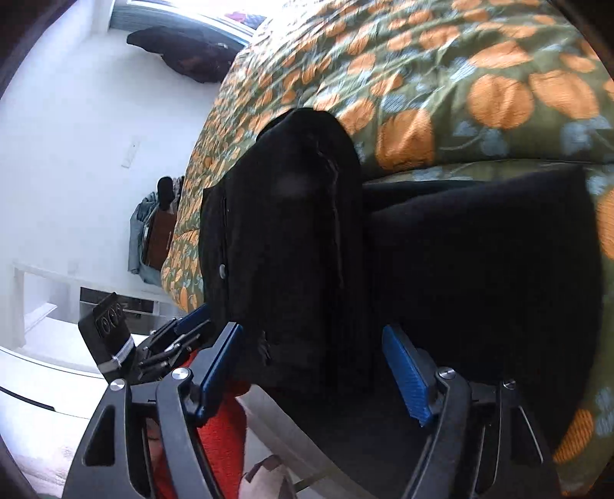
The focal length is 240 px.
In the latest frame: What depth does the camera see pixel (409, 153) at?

132mm

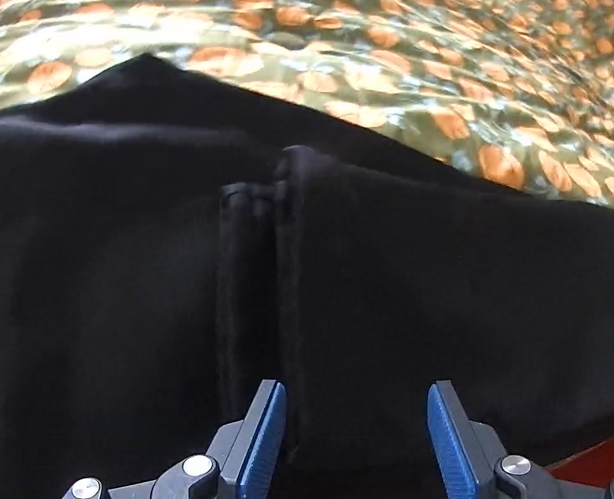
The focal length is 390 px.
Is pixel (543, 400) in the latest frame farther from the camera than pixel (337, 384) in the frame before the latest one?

Yes

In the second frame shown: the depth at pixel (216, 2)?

344mm

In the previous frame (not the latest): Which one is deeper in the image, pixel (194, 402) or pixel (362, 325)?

Pixel (362, 325)

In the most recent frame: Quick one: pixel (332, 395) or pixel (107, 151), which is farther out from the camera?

Pixel (107, 151)

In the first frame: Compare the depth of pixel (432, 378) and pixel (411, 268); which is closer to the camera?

Pixel (432, 378)

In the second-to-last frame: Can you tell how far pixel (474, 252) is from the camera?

87mm

